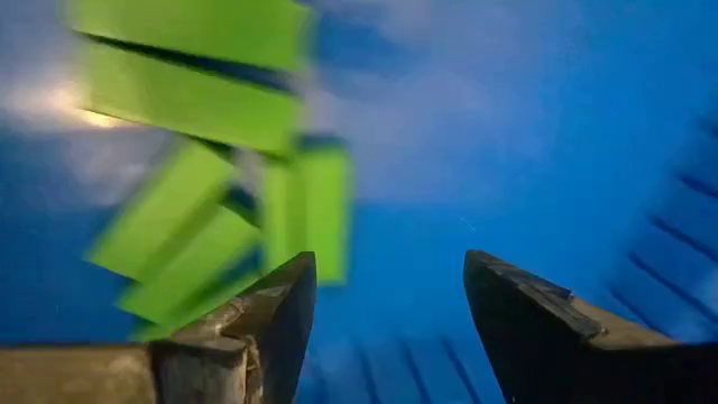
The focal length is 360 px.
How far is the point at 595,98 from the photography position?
19.3 cm

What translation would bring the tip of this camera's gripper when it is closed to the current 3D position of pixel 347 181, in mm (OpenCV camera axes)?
(-17, -30, 60)

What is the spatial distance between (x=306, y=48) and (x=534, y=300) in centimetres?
12.9

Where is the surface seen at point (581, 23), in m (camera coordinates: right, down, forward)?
(0.105, -0.087, 0.172)

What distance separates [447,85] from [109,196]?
0.163 meters

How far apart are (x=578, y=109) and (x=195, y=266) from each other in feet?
0.698

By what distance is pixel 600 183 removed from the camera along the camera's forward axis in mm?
224

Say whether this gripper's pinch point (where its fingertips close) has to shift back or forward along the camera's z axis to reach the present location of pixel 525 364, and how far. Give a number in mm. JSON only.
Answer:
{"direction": "back", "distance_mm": 34}

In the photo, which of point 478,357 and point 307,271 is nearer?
point 307,271

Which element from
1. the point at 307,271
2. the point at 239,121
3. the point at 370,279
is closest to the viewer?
the point at 307,271

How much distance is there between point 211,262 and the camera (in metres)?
0.172

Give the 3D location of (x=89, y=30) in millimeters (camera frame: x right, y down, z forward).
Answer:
(-87, -56, 115)

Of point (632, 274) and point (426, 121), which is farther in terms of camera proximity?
point (632, 274)

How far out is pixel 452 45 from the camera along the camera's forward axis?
0.535ft

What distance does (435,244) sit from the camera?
219 mm

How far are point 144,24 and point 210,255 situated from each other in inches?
3.86

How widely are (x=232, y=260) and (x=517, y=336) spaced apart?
13.7cm

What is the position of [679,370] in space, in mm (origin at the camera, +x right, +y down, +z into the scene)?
(38, 20, 43)

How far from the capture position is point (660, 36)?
18.3 cm

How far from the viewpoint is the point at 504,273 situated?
0.286 ft

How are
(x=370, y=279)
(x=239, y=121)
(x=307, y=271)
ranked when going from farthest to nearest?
(x=370, y=279) > (x=239, y=121) > (x=307, y=271)

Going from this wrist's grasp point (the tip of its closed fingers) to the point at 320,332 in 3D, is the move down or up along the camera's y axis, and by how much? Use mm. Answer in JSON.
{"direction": "down", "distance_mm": 62}

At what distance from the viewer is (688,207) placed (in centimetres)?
22.0

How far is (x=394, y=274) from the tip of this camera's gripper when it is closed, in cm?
11.7

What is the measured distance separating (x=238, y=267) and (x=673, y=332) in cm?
27.1

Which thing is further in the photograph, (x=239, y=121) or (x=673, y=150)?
(x=673, y=150)

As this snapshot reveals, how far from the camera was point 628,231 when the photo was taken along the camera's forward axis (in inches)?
9.80
